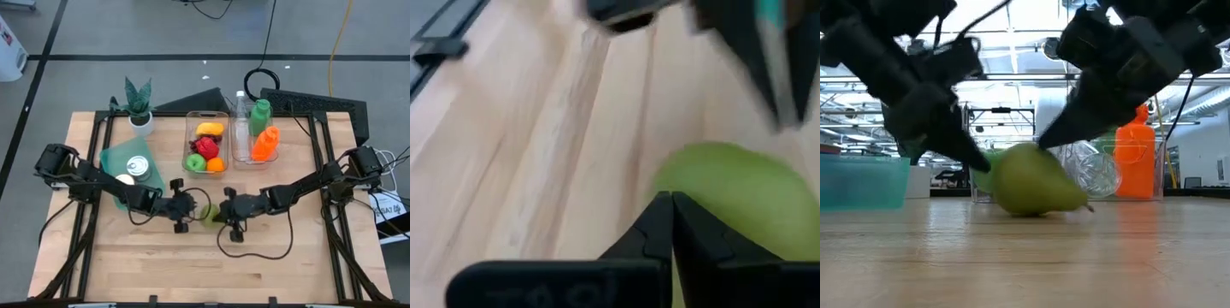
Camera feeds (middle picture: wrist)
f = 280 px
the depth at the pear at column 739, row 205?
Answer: 106 mm
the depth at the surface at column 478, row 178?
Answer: 219 mm
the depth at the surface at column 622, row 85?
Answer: 246 mm
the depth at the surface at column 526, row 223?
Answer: 189 mm
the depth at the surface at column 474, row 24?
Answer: 352 mm
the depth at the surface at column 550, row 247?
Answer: 176 mm
